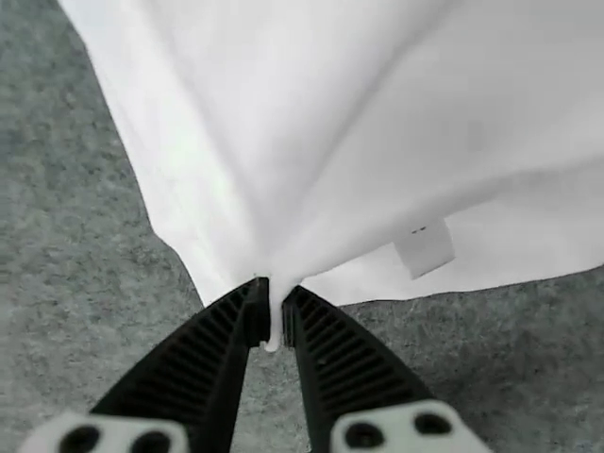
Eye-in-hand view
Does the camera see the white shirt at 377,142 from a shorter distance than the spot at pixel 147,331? Yes
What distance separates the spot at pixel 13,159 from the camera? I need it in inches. That's 5 in.
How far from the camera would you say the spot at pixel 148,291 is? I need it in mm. About 161 mm.
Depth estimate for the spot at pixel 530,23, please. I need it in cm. The camera is 12 cm from the spot at pixel 530,23.
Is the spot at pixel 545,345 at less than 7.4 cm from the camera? No
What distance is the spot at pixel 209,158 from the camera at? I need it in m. The spot at pixel 209,158 sits about 0.13 m away.
